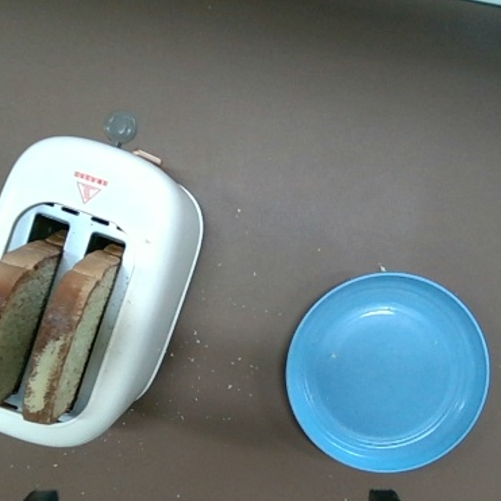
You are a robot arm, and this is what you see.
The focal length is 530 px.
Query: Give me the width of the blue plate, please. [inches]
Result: approximately 7.7 inches
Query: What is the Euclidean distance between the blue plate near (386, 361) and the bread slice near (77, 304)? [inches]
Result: approximately 13.1 inches
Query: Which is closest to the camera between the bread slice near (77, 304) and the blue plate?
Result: the bread slice
